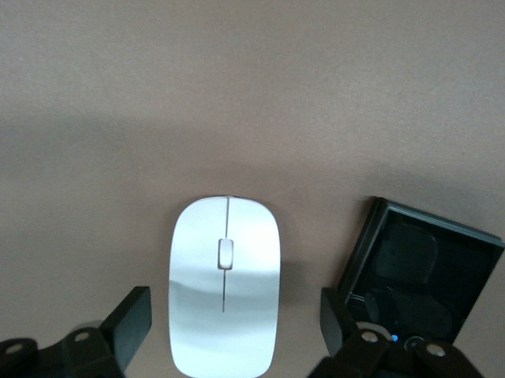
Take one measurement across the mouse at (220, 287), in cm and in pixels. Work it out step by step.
Real size ≈ 5.6 cm
Edges: (169, 287), (279, 287)
Size in pixels = 279 − 169 = 110 px
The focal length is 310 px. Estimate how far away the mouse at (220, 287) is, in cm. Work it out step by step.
Distance from the camera = focal length × real size ÷ size in pixels = 310 × 5.6 ÷ 110 = 15.8 cm
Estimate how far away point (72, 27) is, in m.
0.15
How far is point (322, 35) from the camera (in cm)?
15.1
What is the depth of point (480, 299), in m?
0.18
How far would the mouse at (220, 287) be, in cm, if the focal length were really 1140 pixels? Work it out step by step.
Distance from the camera = focal length × real size ÷ size in pixels = 1140 × 5.6 ÷ 110 = 58.0 cm
